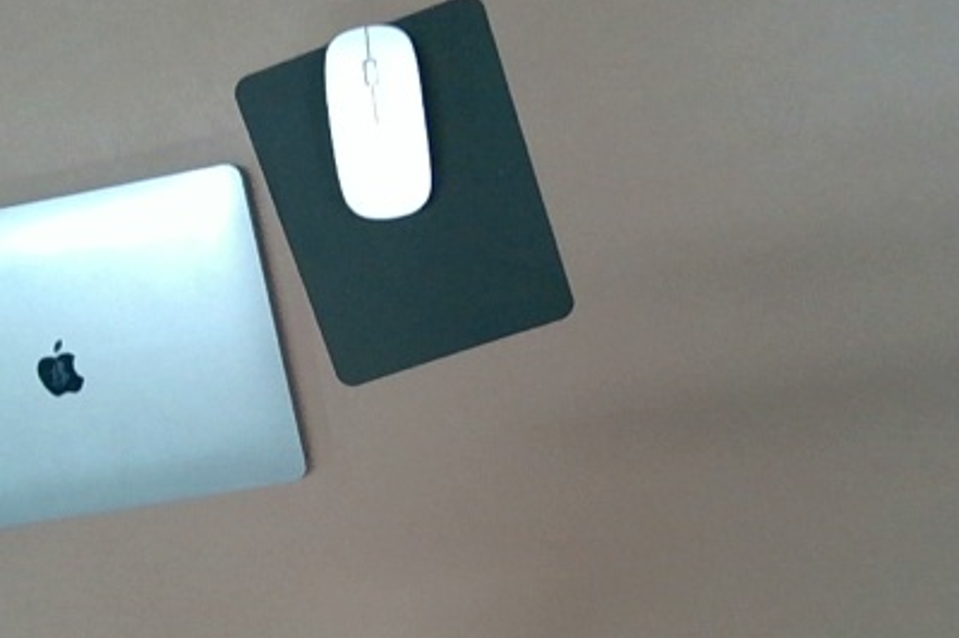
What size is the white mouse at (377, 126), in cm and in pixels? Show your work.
Actual size: about 11.3 cm
Edges: (363, 26), (391, 216)
Apparent size = sqrt((391 - 363)^2 + (216 - 26)^2) = 192 px
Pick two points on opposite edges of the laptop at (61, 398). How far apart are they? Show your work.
Actual size: about 21.2 cm
Edges: (23, 204), (84, 512)
Apparent size = sqrt((84 - 23)^2 + (512 - 204)^2) = 314 px
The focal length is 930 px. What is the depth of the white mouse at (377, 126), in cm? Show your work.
Depth = focal length * actual size / apparent size = 930 * 11.3 / 192 = 54.7 cm
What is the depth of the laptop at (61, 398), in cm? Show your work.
Depth = focal length * actual size / apparent size = 930 * 21.2 / 314 = 62.8 cm
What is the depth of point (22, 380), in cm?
62.8
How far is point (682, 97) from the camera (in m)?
0.575
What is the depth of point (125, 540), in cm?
66.4
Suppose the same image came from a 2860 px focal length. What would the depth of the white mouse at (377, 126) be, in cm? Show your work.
Depth = focal length * actual size / apparent size = 2860 * 11.3 / 192 = 168.3 cm
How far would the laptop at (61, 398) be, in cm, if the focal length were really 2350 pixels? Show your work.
Depth = focal length * actual size / apparent size = 2350 * 21.2 / 314 = 158.7 cm
